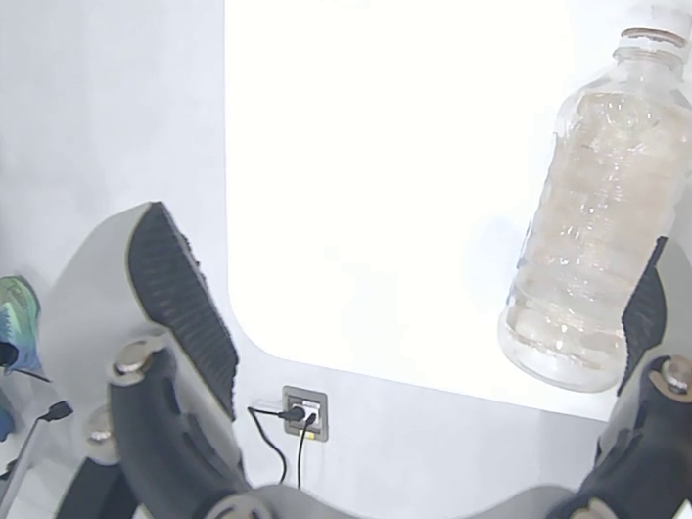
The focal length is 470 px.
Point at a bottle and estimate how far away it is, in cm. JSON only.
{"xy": [626, 133], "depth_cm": 19.9}
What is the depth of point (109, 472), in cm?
7.8
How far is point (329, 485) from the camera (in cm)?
105.6
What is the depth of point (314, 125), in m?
0.31
